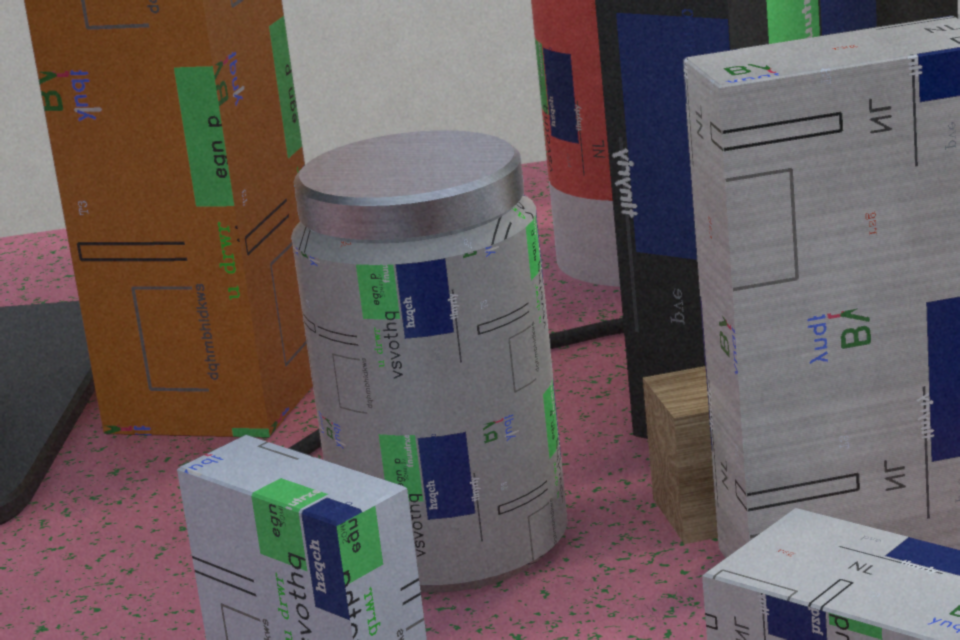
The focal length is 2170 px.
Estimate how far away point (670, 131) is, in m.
0.75
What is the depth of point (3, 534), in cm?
78.7
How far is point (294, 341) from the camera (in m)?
0.87
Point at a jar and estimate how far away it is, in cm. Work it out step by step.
Location: (435, 344)
Opposite edges: (400, 133), (466, 589)
Size in the image = √((466 − 400)² + (589 − 133)²) = 461 px
Physical size ≈ 15.2 cm
Depth = focal length × physical size ÷ size in the image = 2170 × 15.2 ÷ 461 = 71.5 cm
